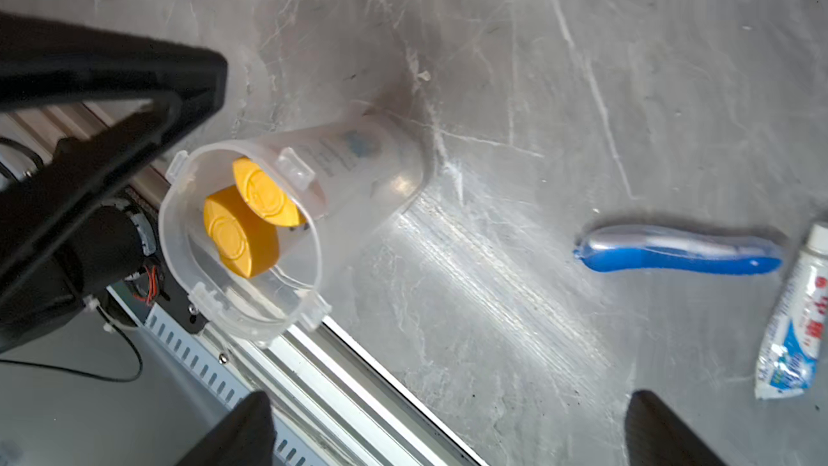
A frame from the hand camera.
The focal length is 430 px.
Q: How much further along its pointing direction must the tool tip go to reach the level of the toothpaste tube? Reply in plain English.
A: Close to 116 mm.
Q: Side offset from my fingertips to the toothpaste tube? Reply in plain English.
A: 192 mm right.
